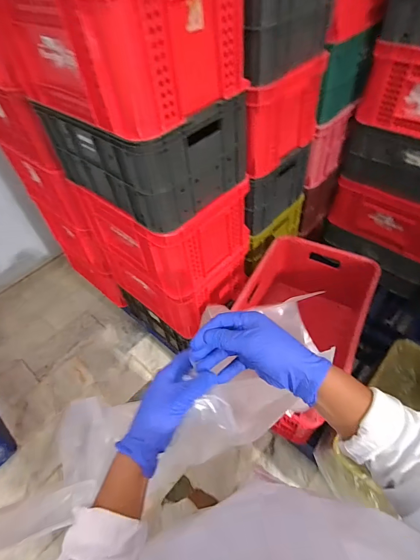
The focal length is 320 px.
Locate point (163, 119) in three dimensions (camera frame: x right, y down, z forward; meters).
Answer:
(-0.089, -0.306, 0.612)

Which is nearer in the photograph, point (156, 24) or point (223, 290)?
point (156, 24)

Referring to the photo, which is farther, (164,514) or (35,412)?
(35,412)

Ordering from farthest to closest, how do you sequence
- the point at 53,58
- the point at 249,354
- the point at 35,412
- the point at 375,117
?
the point at 35,412 → the point at 375,117 → the point at 53,58 → the point at 249,354

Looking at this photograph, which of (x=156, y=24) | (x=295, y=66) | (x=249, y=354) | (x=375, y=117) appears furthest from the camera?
(x=375, y=117)

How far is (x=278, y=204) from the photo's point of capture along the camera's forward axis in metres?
1.13

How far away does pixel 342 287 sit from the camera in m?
1.10

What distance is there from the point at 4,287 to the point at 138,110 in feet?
5.96

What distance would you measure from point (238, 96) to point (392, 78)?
25.00 inches

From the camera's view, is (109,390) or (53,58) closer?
(53,58)

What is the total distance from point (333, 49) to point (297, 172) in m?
0.36

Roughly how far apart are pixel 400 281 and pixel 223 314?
1.37 metres

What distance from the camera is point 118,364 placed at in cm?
152.1

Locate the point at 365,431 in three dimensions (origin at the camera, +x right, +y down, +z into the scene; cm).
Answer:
(16.0, 15.6, 33.0)

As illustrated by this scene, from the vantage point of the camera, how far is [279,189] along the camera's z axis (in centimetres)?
109.1

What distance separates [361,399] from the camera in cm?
33.8

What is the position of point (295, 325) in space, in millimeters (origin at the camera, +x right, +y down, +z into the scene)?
(170, 91, 635)

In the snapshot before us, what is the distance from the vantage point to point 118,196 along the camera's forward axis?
0.83 meters

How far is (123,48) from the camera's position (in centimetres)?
52.0

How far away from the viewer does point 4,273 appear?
1.95 m

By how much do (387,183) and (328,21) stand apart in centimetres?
63.6

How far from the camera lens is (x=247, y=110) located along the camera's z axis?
78.5 centimetres

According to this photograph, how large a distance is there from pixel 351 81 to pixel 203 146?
0.71 meters
